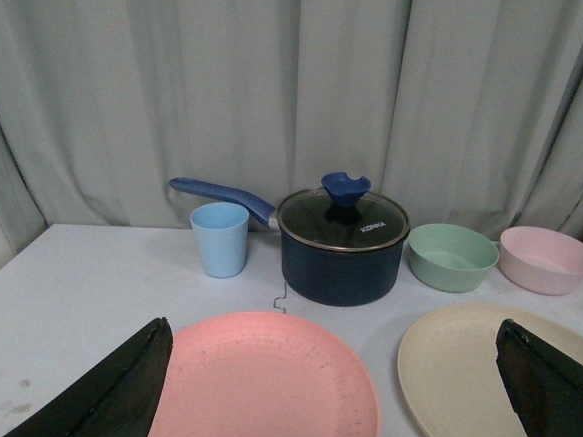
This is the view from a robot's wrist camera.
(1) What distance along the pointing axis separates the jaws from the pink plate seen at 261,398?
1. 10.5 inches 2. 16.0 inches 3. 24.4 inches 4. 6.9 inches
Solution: 4
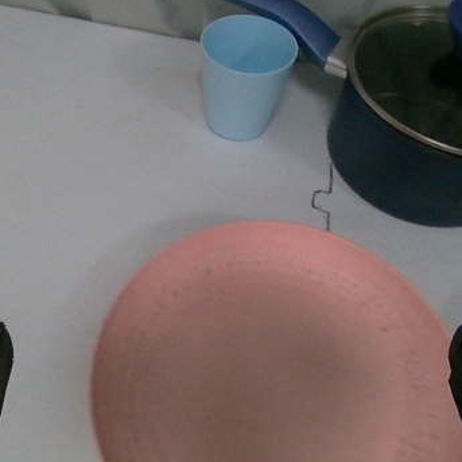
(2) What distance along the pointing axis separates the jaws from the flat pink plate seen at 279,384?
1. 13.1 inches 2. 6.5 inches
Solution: 2
